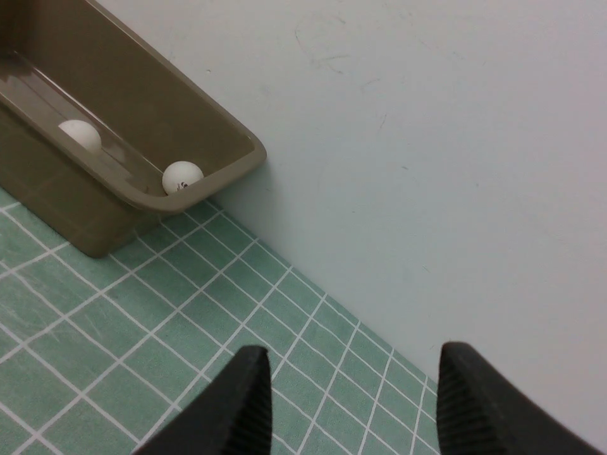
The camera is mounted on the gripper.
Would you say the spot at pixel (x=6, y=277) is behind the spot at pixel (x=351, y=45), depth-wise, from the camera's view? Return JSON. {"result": false}
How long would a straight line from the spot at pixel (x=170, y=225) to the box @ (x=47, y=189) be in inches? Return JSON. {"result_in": 5.4}
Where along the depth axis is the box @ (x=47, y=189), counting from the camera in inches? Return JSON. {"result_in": 17.0}
